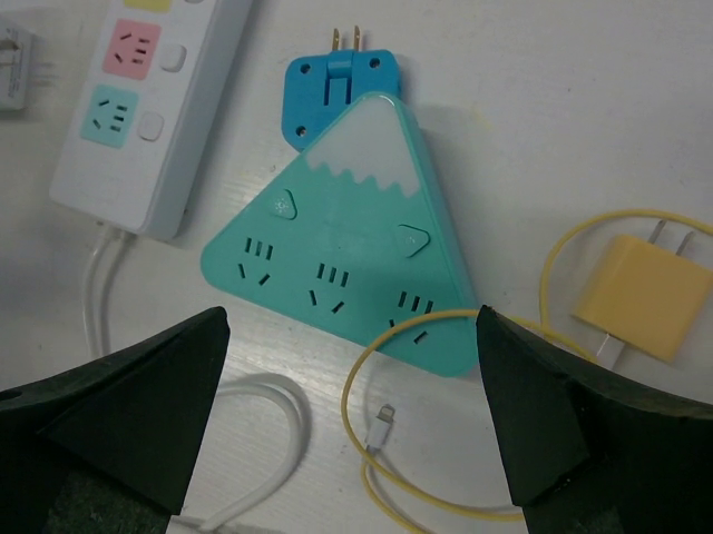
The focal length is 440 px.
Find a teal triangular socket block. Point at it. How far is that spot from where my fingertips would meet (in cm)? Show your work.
Where the fingertips would meet: at (350, 319), depth ≈ 14.9 cm
Teal triangular socket block: at (345, 247), depth ≈ 20.6 cm
Ahead = object depth − fingertip depth = 20.6 − 14.9 = 5.7 cm
Right of the fingertips ≈ -0.4 cm
Down from the fingertips ≈ -2.6 cm
Straight-line distance = √(ahead² + right² + down²) = √(5.7² + (-0.4)² + (-2.6)²) = 6.3 cm
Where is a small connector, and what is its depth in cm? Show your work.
Position in the image: (323, 83)
Opposite edges: (283, 108), (387, 51)
Size in the image = √((387 − 283)² + (108 − 51)²) = 119 px
Actual size ≈ 6.4 cm
Distance = focal length × actual size / size in the image = 440 × 6.4 / 119 = 23.7 cm
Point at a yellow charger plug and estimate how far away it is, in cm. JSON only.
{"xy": [644, 295], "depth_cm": 18.3}
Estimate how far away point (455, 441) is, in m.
0.222
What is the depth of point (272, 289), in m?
0.221
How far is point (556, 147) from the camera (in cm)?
22.1
